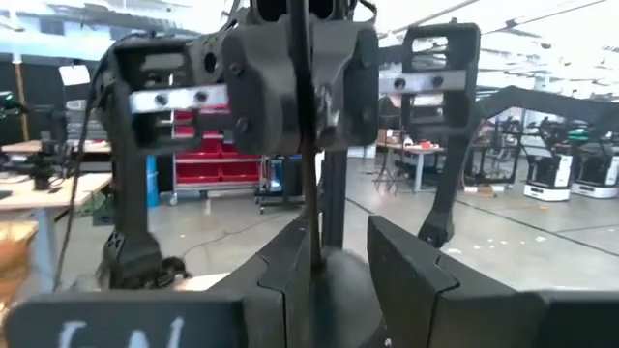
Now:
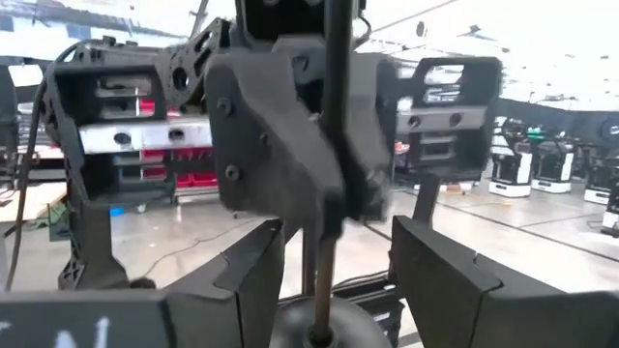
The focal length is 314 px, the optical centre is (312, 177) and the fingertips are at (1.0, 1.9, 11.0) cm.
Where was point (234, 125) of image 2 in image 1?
[242, 84]
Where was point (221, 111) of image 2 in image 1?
[232, 74]
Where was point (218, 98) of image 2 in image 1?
[230, 63]
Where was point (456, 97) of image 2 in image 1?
[443, 65]
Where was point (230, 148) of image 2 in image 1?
[240, 103]
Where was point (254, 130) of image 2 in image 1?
[257, 87]
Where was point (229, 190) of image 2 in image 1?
[241, 139]
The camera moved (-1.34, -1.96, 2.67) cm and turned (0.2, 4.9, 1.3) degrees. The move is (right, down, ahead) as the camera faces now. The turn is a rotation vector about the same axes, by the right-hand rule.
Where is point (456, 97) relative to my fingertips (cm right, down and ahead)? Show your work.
In image 1: (443, 65)
Lens distortion: small
Corrected for the turn = (443, 65) rotated by (-0.2, -4.9, -1.3) degrees = (410, 67)
Shift in x = 410 - 456 = -46 px
Pixels from centre = 410 - 312 = 98 px
Depth = (focal length · move right - pixels from centre · move ahead) / shift = (314 · (-1.34) - 98 · 2.67) / (-46) = (-420.76 - 261.66) / (-46) = -682.42 / (-46) = 14.8 cm
Right of the camera = (x - centre x) · depth / focal length = (456 - 312) · 14.8 / 314 = 6.8 cm
Down from the camera = (y - centre y) · depth / focal length = (97 - 177) · 14.8 / 314 = -3.8 cm
Offset = (right, down, depth) - fingertips = (6.8, -3.8, 14.8) - (1.0, 1.9, 11.0) = (5.8, -5.7, 3.8) cm
Would closing now pinch that exact spot? no
